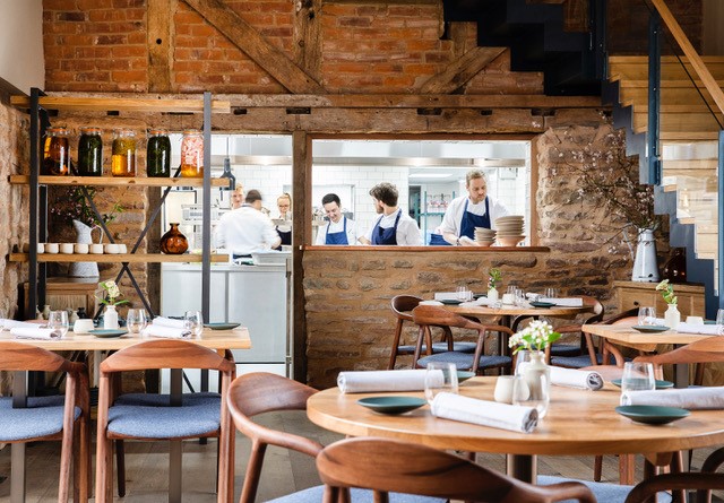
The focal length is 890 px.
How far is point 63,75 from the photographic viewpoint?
7285 millimetres

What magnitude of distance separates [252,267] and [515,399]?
655 cm

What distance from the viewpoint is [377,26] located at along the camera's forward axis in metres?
7.47

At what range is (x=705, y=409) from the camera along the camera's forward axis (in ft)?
8.09

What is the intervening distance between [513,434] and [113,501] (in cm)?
291

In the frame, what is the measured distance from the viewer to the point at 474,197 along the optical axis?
8258 millimetres

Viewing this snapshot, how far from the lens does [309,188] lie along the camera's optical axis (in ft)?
24.6

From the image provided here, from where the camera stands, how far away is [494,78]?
7.50 m

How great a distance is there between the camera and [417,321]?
5.67 metres

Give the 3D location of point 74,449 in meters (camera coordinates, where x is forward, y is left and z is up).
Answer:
(3.79, 1.22, -0.84)

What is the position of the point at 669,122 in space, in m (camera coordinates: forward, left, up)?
(6.51, -2.25, 0.94)

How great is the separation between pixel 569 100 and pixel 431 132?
118 centimetres

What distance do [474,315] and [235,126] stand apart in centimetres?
252

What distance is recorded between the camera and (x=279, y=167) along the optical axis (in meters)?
11.6

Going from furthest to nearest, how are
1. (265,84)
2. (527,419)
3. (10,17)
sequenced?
1. (265,84)
2. (10,17)
3. (527,419)

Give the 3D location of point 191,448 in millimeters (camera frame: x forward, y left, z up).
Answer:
(5598, 1070, -1237)

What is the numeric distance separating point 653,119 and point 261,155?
5045mm

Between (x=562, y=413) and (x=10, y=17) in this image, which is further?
(x=10, y=17)

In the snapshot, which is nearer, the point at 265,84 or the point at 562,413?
the point at 562,413

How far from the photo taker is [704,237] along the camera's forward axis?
5.88 metres

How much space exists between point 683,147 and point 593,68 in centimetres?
98

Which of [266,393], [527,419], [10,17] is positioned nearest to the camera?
[527,419]

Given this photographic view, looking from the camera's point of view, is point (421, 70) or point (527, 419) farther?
point (421, 70)
